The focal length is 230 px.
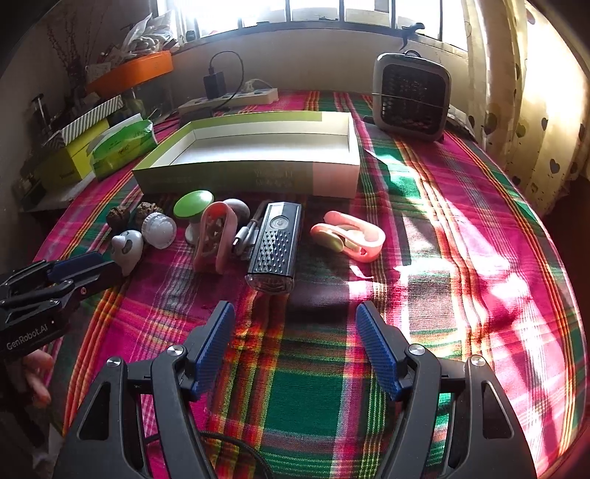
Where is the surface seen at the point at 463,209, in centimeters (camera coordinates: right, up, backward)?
(17.3, 3.9, -18.1)

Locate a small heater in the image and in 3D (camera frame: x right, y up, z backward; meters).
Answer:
[411,95], at (0.166, 0.213, -0.234)

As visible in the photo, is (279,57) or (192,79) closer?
(279,57)

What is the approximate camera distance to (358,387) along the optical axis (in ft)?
0.32

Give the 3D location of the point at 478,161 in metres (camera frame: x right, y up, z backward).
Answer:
(0.297, 0.138, -0.255)

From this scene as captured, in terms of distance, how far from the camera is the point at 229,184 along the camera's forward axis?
20.0 cm

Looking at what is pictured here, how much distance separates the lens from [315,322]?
0.409ft

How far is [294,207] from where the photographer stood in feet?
0.49

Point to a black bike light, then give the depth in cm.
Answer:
(274, 245), 13.2 cm

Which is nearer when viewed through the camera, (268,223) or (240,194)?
(268,223)

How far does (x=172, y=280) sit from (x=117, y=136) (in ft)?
1.15

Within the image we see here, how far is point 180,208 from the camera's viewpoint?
155 mm

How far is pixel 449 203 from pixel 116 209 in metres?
0.34

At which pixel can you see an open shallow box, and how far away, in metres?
(258, 147), 0.267 metres

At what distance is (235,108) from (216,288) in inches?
17.37

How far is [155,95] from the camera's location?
46.3cm

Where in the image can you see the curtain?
(534, 110)

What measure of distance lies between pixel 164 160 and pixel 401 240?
0.954ft

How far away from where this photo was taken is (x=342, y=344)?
0.12m

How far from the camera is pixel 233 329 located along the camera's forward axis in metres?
0.12

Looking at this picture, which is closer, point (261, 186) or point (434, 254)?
point (434, 254)
